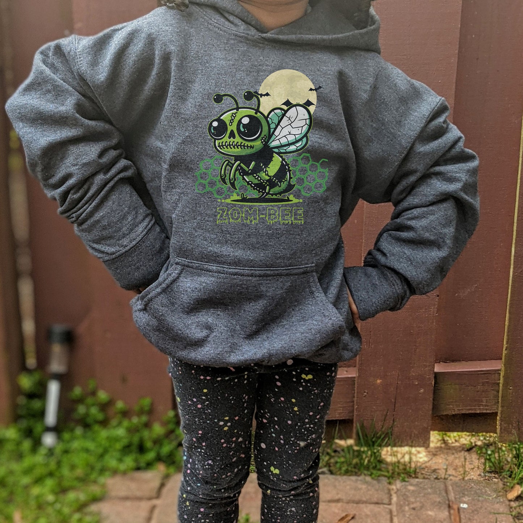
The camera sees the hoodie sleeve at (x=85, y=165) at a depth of 111.2 cm.
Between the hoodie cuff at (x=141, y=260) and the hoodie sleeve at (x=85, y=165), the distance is 14.6 cm.
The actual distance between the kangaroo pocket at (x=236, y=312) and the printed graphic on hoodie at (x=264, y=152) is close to 21.2 cm.
